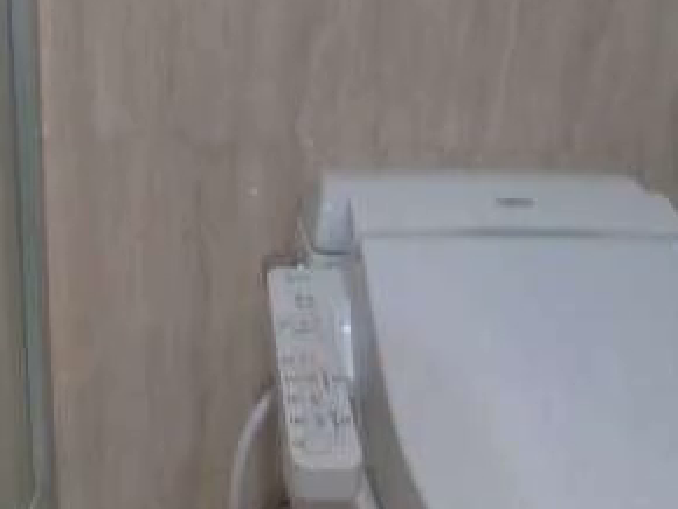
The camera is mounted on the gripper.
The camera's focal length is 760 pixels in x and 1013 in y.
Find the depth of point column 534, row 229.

82.1 centimeters

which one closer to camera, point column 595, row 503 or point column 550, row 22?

point column 595, row 503

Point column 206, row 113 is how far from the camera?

100.4 centimeters

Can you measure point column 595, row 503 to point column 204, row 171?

59.9 centimeters

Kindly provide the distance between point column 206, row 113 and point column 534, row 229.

43.3 centimeters

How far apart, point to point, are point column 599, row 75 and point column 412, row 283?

49.0 centimeters

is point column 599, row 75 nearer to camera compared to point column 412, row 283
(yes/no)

no

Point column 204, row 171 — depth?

101.3 centimeters

